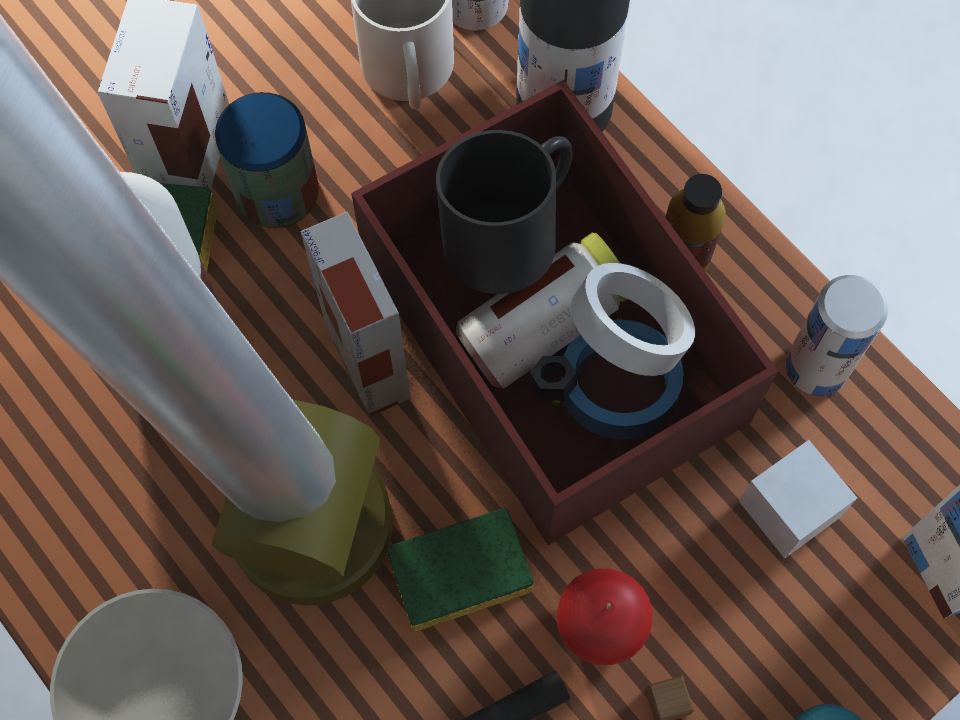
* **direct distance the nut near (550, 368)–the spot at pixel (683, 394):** 123 millimetres.
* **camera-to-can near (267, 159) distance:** 1156 millimetres.
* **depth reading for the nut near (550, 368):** 1152 millimetres.
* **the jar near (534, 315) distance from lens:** 1135 millimetres.
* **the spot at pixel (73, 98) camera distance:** 1305 millimetres.
